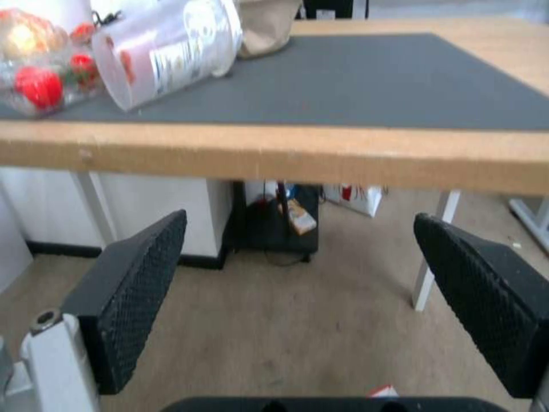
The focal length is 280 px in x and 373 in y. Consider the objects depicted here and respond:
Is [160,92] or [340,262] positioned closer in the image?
[160,92]

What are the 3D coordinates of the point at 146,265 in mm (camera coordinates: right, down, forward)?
(-39, 13, 83)

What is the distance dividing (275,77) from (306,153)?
16.7 cm

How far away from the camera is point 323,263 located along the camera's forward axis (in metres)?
1.17

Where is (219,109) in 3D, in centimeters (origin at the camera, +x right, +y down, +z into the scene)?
(-5.3, -6.9, 26.1)

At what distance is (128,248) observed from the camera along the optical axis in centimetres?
8.5

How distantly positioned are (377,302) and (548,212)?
944mm

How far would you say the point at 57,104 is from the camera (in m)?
0.27

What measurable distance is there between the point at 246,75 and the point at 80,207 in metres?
1.09

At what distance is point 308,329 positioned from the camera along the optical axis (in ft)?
3.14

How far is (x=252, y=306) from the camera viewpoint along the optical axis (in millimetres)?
1028

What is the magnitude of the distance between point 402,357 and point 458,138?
2.719 ft

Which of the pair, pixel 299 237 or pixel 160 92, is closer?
pixel 160 92

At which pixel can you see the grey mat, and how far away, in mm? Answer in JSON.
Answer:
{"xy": [355, 74], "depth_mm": 323}

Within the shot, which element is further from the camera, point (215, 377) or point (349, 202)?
point (349, 202)

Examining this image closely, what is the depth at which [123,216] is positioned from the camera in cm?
111.2

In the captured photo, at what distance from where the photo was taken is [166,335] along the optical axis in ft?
3.13

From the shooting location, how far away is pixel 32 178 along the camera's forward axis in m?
1.09
